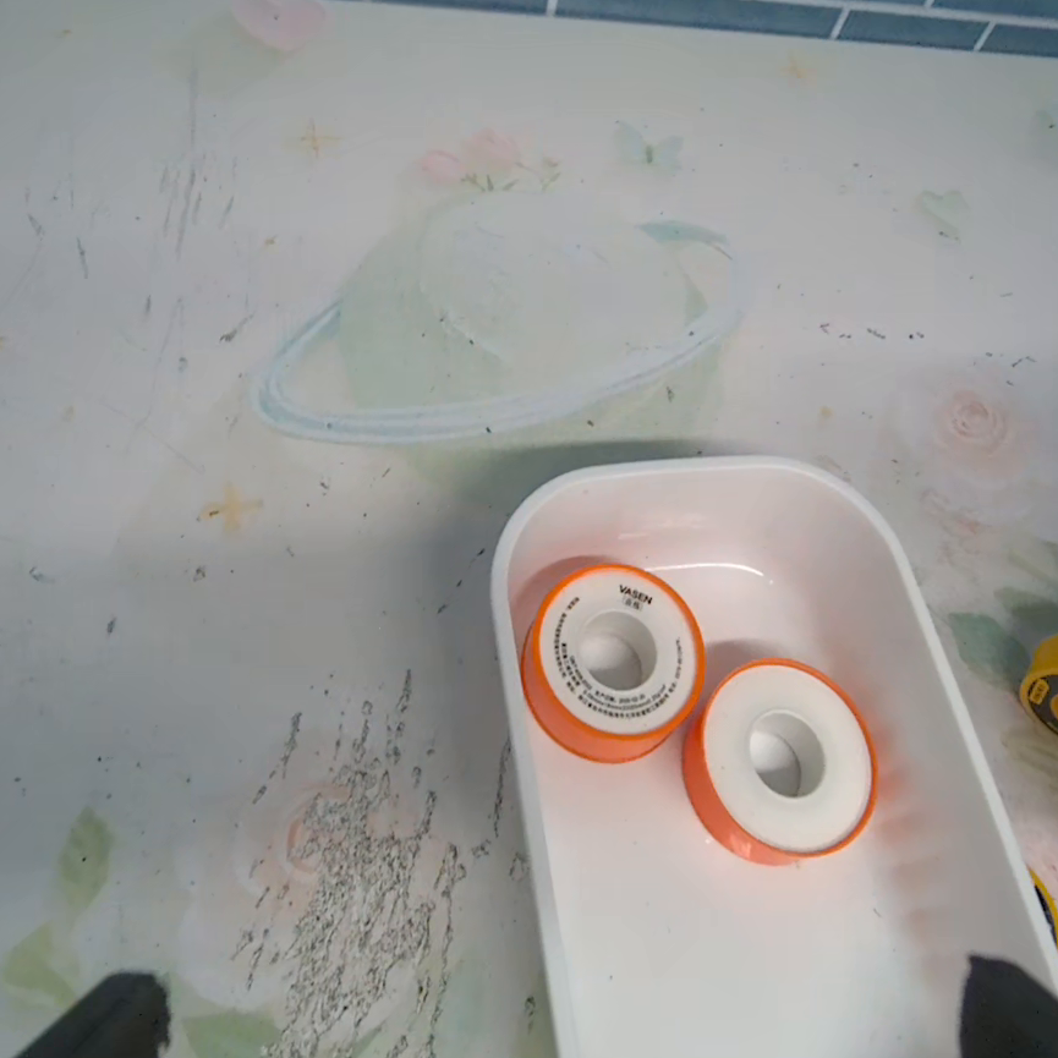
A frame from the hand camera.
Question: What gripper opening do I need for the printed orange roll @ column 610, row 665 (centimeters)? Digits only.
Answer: 7.0

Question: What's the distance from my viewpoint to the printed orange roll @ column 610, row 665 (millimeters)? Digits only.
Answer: 338

